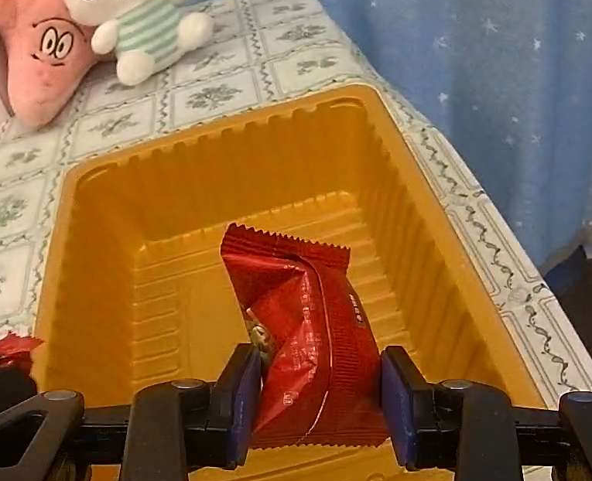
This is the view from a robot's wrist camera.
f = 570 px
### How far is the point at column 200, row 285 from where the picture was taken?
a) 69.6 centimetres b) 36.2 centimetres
b) 36.2 centimetres

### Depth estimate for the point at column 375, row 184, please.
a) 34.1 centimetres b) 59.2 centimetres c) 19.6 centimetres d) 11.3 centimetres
a) 34.1 centimetres

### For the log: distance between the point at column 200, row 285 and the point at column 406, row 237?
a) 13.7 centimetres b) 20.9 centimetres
a) 13.7 centimetres

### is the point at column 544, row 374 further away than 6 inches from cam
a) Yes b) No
a) Yes

